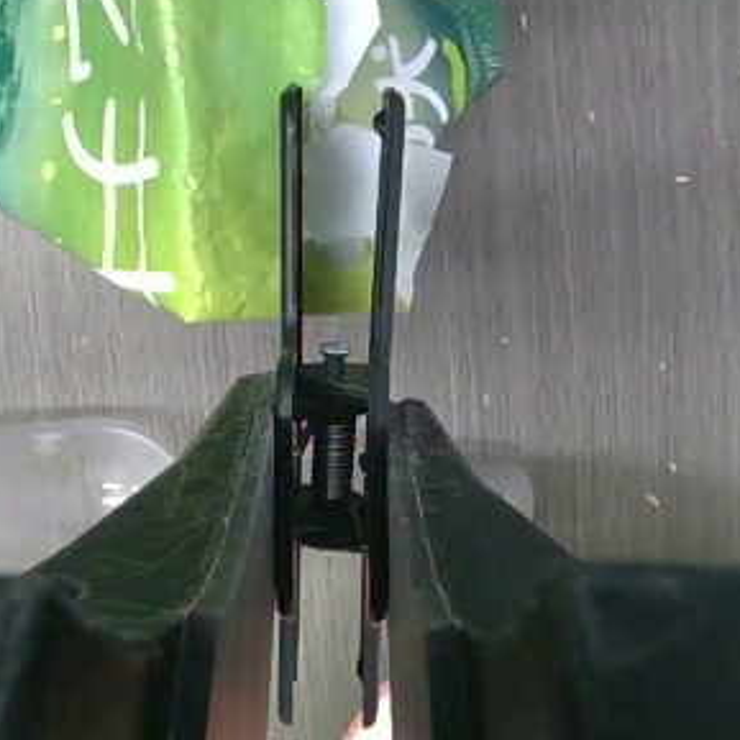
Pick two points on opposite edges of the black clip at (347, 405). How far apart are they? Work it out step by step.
Actual size ≈ 1.5 cm
Edges: (274, 404), (387, 406)
Size in pixels = √((387 - 274)² + (406 - 404)²) = 113 px
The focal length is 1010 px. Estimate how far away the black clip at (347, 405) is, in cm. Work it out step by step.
Depth = focal length × actual size / size in pixels = 1010 × 1.5 / 113 = 13.4 cm
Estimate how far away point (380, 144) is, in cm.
15.5
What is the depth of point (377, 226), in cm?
13.9
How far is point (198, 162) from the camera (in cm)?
15.7
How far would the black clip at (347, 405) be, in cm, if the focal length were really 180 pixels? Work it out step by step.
Depth = focal length × actual size / size in pixels = 180 × 1.5 / 113 = 2.4 cm
